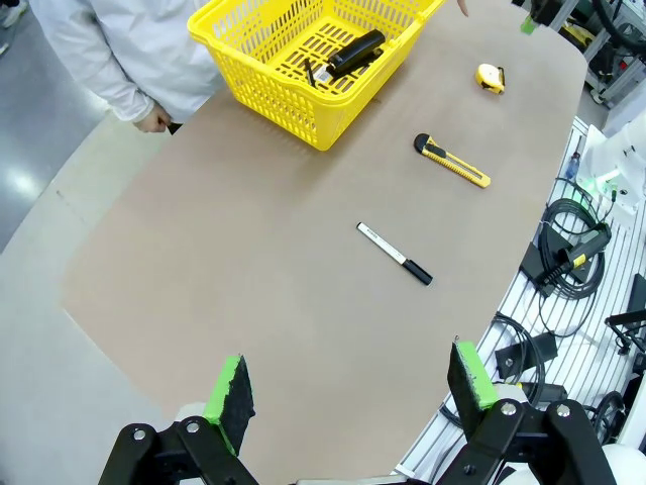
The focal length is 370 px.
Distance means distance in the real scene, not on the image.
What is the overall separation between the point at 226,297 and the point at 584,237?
757mm

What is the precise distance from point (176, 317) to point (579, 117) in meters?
2.311

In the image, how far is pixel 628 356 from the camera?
2.129 feet

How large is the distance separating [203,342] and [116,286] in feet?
0.545

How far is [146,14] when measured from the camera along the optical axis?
50.0 cm

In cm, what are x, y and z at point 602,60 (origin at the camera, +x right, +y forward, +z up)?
(173.3, 155.5, 115.1)

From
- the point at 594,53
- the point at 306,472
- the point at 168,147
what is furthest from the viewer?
the point at 594,53

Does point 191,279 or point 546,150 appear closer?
point 191,279

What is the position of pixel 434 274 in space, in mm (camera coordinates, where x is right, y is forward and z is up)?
(169, 529, -41)

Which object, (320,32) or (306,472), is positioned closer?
(306,472)

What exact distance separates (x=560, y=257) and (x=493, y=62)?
0.445m

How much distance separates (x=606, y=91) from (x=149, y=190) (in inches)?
97.55

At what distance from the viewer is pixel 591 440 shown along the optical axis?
72 millimetres

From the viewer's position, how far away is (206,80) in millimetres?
671

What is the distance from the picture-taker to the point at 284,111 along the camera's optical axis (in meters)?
0.491

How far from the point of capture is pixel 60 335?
4.126 ft

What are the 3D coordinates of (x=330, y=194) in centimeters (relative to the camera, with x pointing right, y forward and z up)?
(1.4, 55.3, 7.9)

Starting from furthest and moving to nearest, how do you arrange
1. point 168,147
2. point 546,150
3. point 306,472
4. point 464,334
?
point 546,150
point 168,147
point 464,334
point 306,472

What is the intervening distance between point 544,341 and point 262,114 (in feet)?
2.278

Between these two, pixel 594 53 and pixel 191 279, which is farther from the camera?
pixel 594 53

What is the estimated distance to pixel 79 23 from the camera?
1.472 feet

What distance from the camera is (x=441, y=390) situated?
48.6 centimetres

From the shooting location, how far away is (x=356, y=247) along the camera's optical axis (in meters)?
0.534
